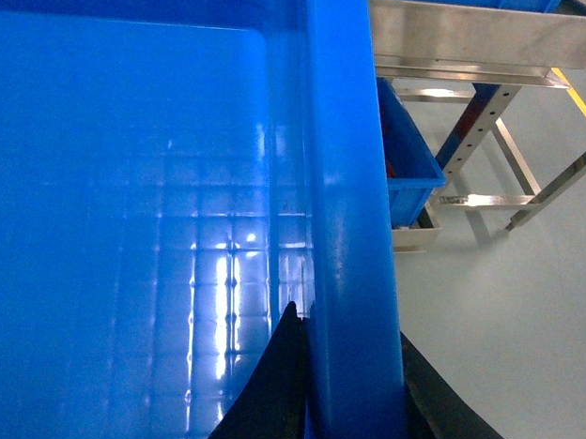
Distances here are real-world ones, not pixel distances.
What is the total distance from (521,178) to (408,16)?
0.988 metres

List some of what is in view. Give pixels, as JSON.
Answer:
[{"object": "blue crate", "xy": [403, 161]}]

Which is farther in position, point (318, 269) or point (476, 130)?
point (476, 130)

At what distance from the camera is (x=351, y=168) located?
0.248 ft

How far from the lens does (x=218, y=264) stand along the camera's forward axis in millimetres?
231

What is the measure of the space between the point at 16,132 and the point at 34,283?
9.8 centimetres

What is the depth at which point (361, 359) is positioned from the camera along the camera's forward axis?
0.222 feet

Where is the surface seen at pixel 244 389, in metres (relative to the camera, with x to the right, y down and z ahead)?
(-0.009, 0.030, 0.066)

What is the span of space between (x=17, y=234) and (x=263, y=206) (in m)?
0.145

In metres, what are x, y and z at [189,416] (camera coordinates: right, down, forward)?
(-0.056, 0.106, 0.201)

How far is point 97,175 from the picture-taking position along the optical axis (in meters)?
0.240

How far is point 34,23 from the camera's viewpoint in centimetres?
26.1

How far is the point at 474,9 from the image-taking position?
0.453m

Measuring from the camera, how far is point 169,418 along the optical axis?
0.200 meters

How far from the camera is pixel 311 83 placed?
80 mm

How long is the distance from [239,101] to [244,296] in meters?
0.134

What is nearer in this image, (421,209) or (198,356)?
(198,356)

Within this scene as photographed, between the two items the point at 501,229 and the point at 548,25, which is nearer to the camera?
the point at 548,25
